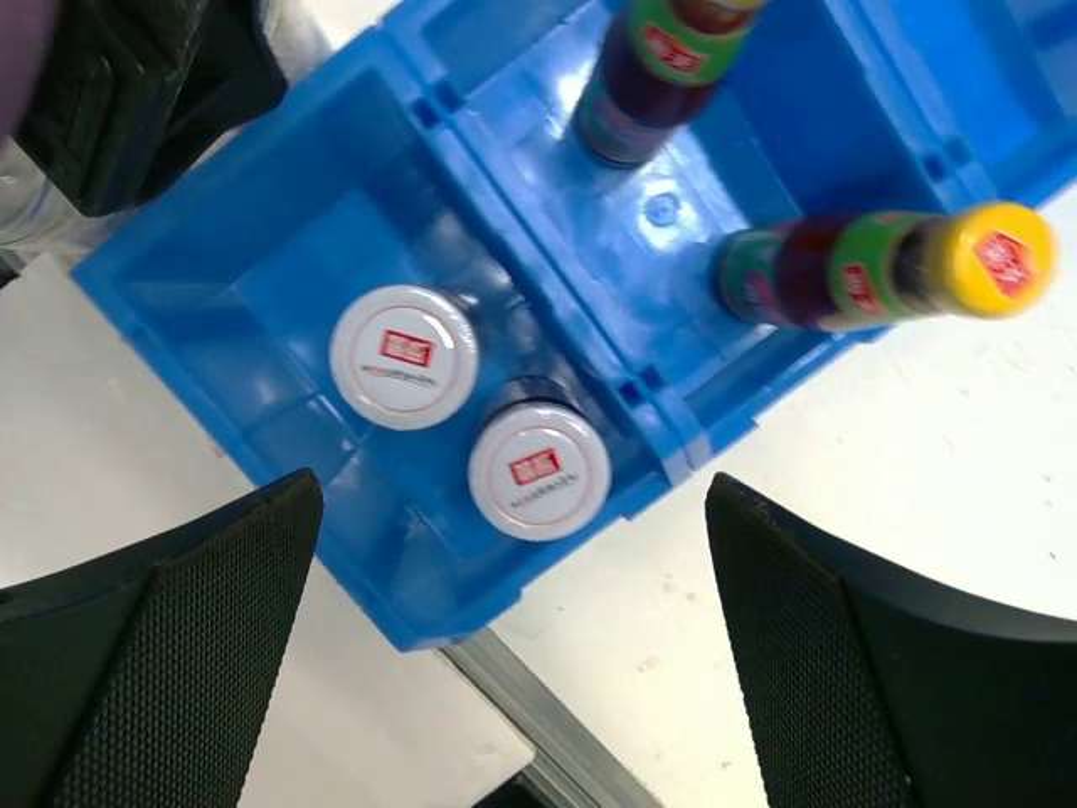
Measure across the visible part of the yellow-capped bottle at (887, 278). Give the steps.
Physical size ≈ 3.8 cm
Edge pixels: (883, 213), (891, 322)
Size in pixels = √((891 - 883)² + (322 - 213)²) = 109 px
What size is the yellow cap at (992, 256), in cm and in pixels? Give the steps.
Physical size ≈ 3.3 cm
Edge pixels: (954, 218), (1036, 300)
Size in pixels = √((1036 - 954)² + (300 - 218)²) = 116 px
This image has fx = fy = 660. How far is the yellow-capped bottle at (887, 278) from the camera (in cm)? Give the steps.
Depth = focal length · physical size / size in pixels = 660 · 3.8 / 109 = 23.0 cm
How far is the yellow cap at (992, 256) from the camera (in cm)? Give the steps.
Depth = focal length · physical size / size in pixels = 660 · 3.3 / 116 = 18.8 cm
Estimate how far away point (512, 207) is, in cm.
25.3
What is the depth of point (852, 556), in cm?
9.6
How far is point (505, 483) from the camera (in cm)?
28.7
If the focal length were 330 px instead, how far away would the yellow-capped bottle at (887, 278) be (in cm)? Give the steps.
Depth = focal length · physical size / size in pixels = 330 · 3.8 / 109 = 11.5 cm
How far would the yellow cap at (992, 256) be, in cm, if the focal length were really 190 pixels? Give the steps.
Depth = focal length · physical size / size in pixels = 190 · 3.3 / 116 = 5.4 cm
